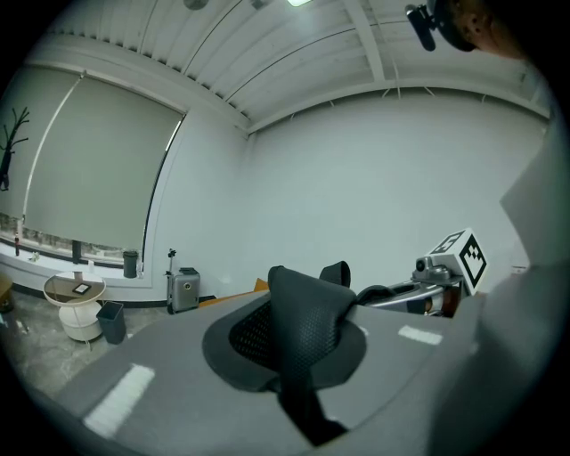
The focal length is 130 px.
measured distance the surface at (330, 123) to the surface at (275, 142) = 0.77 meters
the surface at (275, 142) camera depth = 1.67 meters
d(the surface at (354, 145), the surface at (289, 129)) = 0.94 meters
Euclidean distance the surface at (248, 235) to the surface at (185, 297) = 1.06 meters
